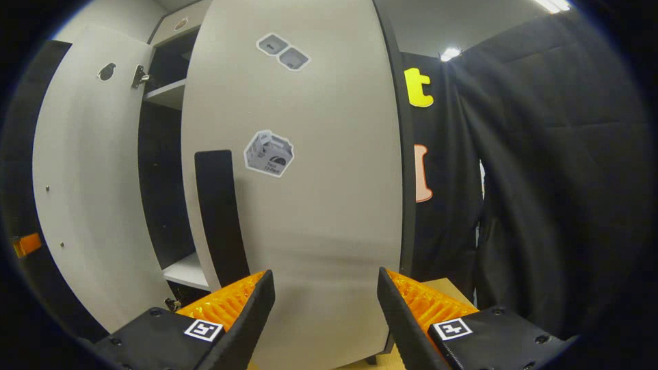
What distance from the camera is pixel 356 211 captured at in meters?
0.260

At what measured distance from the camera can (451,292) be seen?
668mm

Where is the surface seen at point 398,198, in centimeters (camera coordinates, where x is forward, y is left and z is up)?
(26.5, -8.8, -2.0)

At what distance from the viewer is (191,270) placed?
1.310 ft

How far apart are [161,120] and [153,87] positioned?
3.98 inches

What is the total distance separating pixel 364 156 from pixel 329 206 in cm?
7.8

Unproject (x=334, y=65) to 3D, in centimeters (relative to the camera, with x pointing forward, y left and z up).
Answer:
(23.9, -0.8, 17.1)

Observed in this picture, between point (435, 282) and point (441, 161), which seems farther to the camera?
point (441, 161)

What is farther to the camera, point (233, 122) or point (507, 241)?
point (507, 241)

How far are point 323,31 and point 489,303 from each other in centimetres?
121.4

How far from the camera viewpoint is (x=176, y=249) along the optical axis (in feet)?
1.444

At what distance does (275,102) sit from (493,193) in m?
1.013

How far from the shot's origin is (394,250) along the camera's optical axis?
0.895 ft

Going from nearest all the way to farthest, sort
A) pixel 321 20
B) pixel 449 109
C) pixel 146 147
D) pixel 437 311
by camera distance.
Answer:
pixel 437 311, pixel 321 20, pixel 146 147, pixel 449 109

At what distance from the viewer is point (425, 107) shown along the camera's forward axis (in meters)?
0.978

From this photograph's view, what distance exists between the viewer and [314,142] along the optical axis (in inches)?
9.69

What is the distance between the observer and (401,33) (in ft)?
3.136

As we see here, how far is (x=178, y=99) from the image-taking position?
386 millimetres

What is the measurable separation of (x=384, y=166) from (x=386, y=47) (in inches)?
7.71

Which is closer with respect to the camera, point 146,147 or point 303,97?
point 303,97

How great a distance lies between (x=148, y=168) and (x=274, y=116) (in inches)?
14.45

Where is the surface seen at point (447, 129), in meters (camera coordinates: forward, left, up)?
(0.997, -0.628, 0.329)

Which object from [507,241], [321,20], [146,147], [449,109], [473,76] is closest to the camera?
[321,20]
